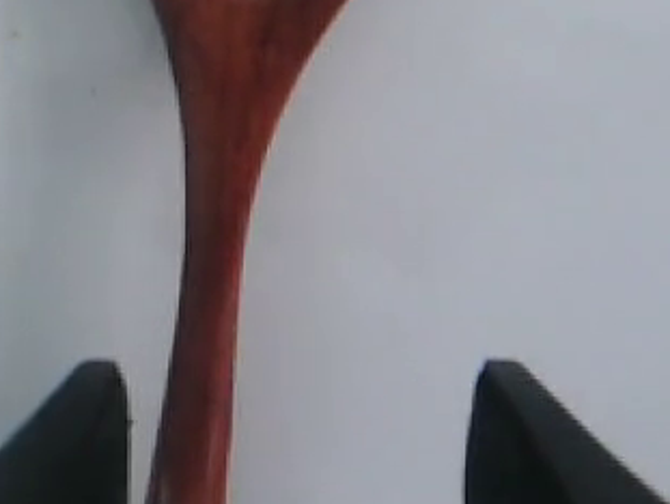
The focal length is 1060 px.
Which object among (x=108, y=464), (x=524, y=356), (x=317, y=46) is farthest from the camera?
(x=524, y=356)

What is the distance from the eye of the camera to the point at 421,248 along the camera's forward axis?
162mm

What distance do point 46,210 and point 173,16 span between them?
0.038 metres

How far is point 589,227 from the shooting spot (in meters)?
0.162

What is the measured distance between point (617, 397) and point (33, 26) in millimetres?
106

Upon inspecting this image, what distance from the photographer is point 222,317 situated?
144 mm

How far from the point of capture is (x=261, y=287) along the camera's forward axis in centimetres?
16.3

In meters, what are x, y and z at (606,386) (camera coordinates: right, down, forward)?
(0.043, 0.021, 0.172)

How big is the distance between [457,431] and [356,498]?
2.0cm

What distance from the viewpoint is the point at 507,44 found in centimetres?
15.1

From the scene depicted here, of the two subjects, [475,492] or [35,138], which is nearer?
[475,492]

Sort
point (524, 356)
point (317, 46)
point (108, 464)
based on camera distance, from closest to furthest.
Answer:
point (108, 464), point (317, 46), point (524, 356)

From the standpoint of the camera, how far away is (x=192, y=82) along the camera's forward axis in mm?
140

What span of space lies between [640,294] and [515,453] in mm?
76

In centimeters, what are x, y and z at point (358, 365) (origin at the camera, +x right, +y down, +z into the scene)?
(0.4, 1.8, 16.8)

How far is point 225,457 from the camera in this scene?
0.147 metres

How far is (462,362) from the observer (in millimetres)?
169

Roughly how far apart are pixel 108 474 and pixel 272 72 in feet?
0.198

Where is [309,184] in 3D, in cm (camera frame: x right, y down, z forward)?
(-0.4, -1.0, 15.7)

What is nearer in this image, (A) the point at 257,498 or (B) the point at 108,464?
(B) the point at 108,464

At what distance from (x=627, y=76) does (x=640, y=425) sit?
2.27 inches

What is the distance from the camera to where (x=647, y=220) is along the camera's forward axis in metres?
0.163

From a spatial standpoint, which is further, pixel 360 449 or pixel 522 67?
pixel 360 449
